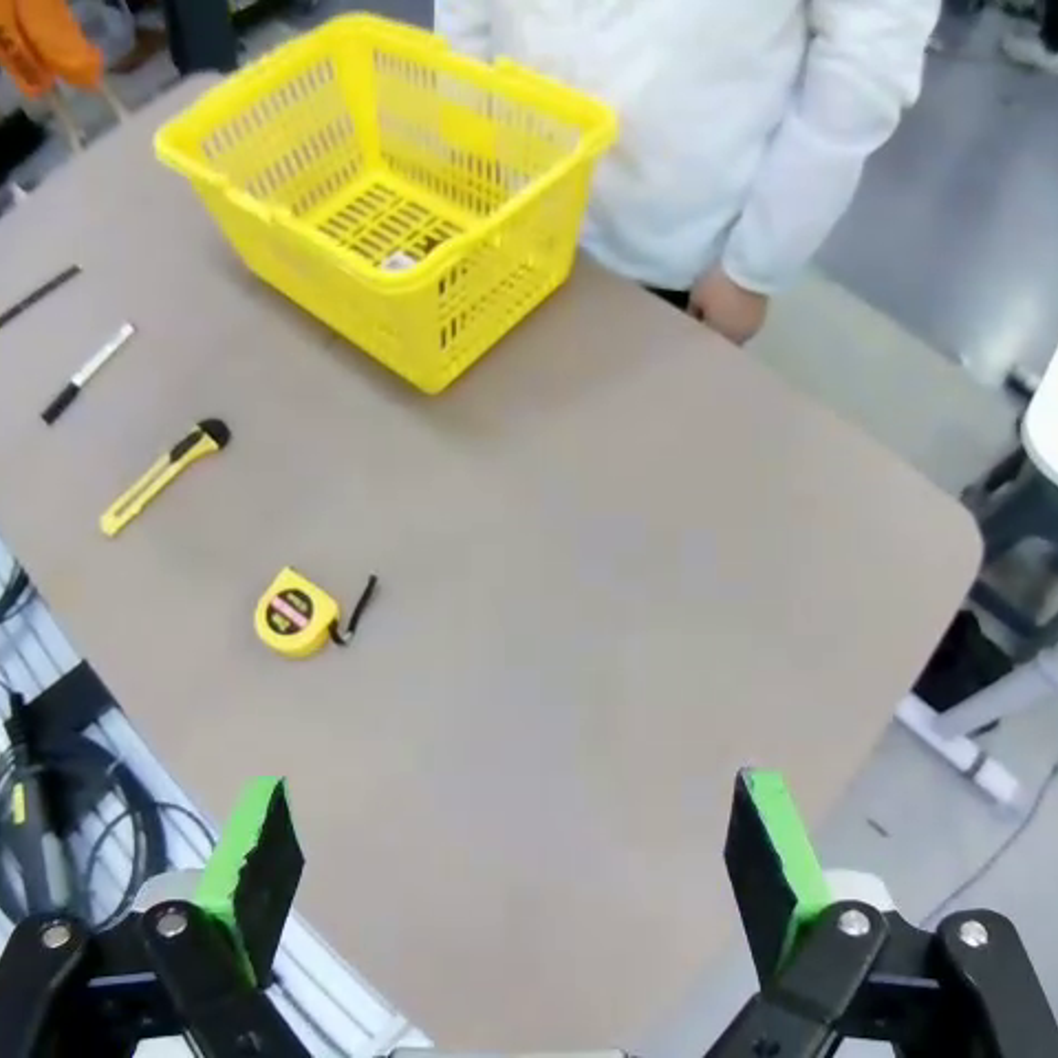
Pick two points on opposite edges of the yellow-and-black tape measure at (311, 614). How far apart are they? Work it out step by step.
Physical size ≈ 7.7 cm
Edge pixels: (259, 609), (358, 619)
Size in pixels = √((358 - 259)² + (619 - 609)²) = 100 px
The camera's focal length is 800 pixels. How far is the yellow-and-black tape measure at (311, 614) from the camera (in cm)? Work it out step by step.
Distance = focal length · physical size / size in pixels = 800 · 7.7 / 100 = 61.6 cm
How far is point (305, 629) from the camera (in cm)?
58.6
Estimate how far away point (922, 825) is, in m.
1.35
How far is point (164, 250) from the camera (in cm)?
81.0
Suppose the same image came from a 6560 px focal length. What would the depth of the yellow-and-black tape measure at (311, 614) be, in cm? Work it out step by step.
Distance = focal length · physical size / size in pixels = 6560 · 7.7 / 100 = 505.1 cm
